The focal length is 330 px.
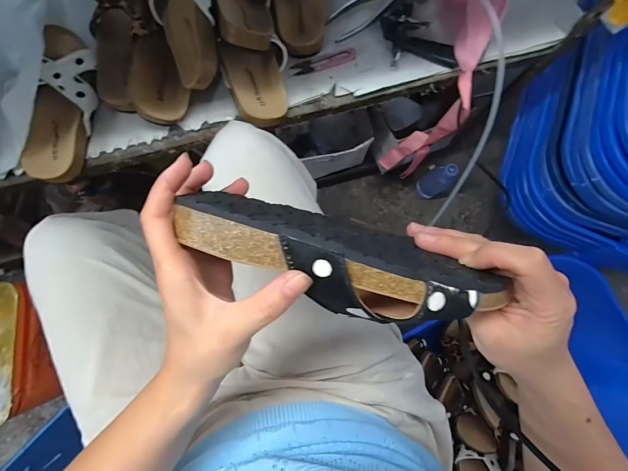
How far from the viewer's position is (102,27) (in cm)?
47.0

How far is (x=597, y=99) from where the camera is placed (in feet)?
1.932

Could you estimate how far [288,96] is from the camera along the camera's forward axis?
492 millimetres

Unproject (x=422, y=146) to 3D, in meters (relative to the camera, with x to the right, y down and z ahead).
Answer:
(0.225, -0.185, 0.679)

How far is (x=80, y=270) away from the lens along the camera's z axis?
40.7cm

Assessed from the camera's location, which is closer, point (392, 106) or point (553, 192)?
point (553, 192)

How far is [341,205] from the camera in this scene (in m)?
0.958

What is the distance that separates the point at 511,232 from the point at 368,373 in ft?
2.482

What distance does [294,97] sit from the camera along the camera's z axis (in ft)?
1.621

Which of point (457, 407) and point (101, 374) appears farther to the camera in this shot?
point (457, 407)

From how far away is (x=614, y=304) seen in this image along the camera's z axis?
0.777m

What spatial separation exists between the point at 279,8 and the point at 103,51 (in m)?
0.261

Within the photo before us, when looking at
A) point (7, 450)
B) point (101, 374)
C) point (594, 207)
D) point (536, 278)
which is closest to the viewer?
point (536, 278)

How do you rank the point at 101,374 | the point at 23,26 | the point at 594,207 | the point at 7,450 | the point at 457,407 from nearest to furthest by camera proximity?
the point at 101,374 → the point at 23,26 → the point at 594,207 → the point at 457,407 → the point at 7,450

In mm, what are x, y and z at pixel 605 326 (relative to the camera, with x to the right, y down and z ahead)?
(721, 226, 810)

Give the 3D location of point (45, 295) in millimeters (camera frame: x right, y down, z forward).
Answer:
(-341, 76, 416)

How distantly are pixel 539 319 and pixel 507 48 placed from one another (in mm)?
533

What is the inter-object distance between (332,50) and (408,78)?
4.95 inches

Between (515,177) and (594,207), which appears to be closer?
(594,207)

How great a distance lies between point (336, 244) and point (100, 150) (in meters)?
0.456

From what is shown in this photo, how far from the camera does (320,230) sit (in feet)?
0.675

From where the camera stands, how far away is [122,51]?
1.545ft

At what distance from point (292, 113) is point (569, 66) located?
64.1 cm
